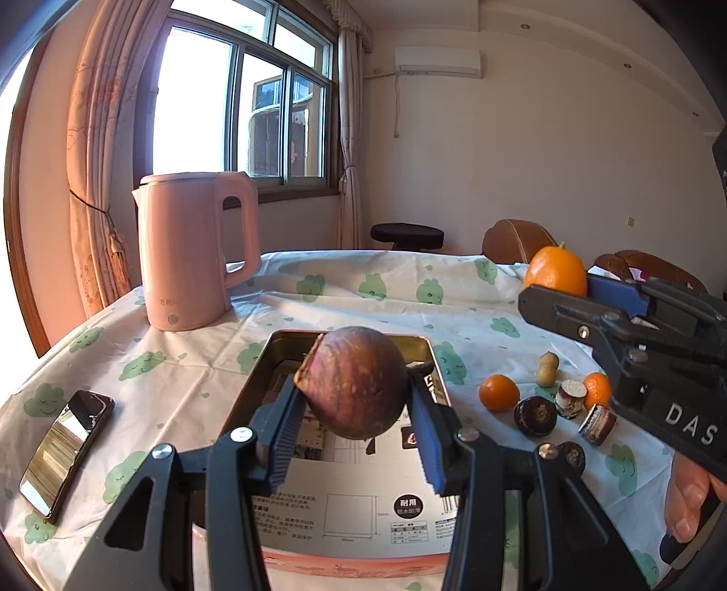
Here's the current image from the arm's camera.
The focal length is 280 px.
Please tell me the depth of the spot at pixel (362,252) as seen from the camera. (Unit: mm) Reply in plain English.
The spot at pixel (362,252) lies at roughly 473 mm from the camera.

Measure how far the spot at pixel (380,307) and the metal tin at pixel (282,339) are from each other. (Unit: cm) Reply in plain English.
Going straight from the spot at pixel (380,307) to the metal tin at pixel (282,339) covers 18 cm.

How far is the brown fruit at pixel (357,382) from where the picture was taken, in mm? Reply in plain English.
Seen from the camera, the brown fruit at pixel (357,382) lies at a depth of 97 mm.

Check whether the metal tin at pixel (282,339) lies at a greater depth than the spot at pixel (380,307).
no

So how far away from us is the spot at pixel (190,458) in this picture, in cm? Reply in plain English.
From the lens, the spot at pixel (190,458) is about 7 cm away.

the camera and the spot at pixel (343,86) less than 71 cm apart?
no

